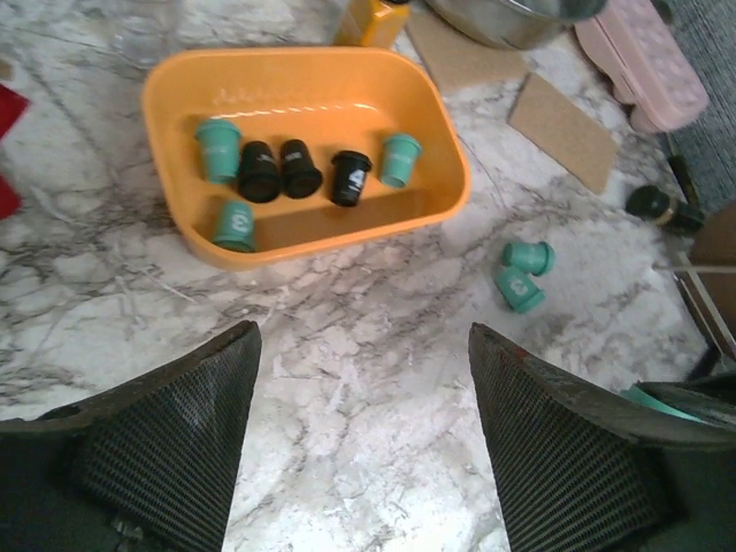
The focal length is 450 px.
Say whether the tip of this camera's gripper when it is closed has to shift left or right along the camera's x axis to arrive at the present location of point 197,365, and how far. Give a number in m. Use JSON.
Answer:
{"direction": "left", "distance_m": 0.033}

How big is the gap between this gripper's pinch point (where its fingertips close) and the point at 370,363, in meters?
0.231

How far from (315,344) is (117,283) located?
0.151 metres

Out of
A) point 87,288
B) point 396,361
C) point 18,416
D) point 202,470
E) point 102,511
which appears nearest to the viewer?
point 102,511

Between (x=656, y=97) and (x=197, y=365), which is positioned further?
(x=656, y=97)

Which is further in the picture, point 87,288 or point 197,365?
point 87,288

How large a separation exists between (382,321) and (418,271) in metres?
0.062

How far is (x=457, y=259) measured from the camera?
1.443 ft

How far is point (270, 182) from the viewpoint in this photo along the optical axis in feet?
1.137

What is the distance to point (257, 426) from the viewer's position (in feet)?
1.068

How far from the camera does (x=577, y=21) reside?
19.16 inches

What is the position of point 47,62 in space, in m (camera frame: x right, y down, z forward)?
(-0.246, -0.165, 0.342)

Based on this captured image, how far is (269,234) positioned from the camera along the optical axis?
368 millimetres

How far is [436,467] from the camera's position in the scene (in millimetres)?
370

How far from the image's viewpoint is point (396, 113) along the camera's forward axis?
0.437 m

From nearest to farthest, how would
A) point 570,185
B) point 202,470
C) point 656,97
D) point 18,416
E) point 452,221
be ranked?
point 202,470 < point 18,416 < point 452,221 < point 570,185 < point 656,97

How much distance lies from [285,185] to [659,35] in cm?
57.7

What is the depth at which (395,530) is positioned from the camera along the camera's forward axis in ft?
1.123

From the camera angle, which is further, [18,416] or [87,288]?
[87,288]

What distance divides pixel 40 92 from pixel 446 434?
1.368ft

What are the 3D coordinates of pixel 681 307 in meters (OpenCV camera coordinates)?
(0.390, 0.037, 0.554)

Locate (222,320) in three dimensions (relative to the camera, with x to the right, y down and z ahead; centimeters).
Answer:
(-10.9, 3.2, 33.8)

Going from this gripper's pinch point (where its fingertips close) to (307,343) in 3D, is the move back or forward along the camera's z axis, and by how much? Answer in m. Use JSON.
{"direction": "forward", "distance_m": 0.208}

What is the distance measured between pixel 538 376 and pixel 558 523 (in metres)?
0.028

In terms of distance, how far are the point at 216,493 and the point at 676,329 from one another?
23.46 inches

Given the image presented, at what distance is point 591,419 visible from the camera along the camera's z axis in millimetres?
72

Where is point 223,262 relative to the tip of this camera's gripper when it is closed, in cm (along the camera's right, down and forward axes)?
(-9.5, -2.8, 16.6)
